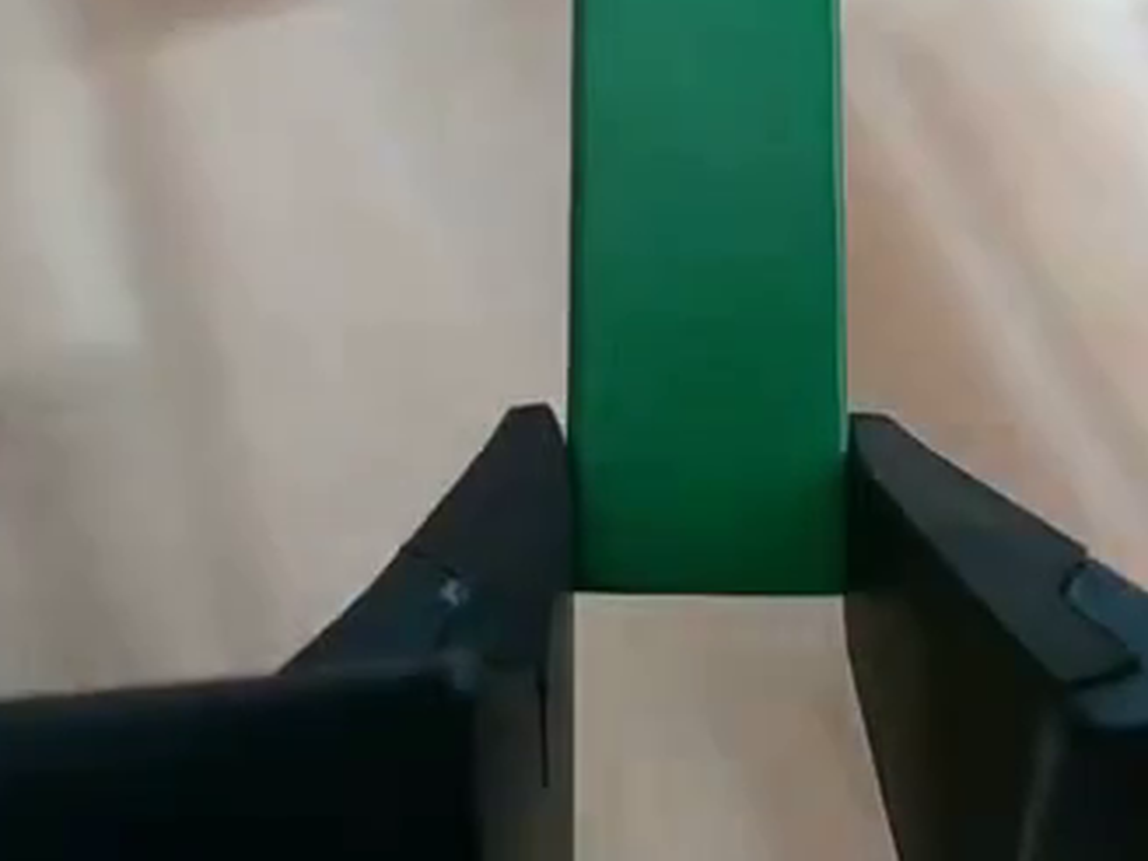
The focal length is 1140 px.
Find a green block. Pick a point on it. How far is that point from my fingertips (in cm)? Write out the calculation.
Where the fingertips would meet: at (756, 465), depth ≈ 10.9 cm
Green block: at (705, 222), depth ≈ 9.5 cm
Forward = object depth − fingertip depth = 9.5 − 10.9 = -1.4 cm
Right of the fingertips ≈ -0.6 cm
Down from the fingertips ≈ -2.3 cm
Distance = √(forward² + right² + down²) = √((-1.4)² + (-0.6)² + (-2.3)²) = 2.8 cm
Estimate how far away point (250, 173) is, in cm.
18.1
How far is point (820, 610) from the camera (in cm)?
16.0
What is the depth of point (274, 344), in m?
0.170
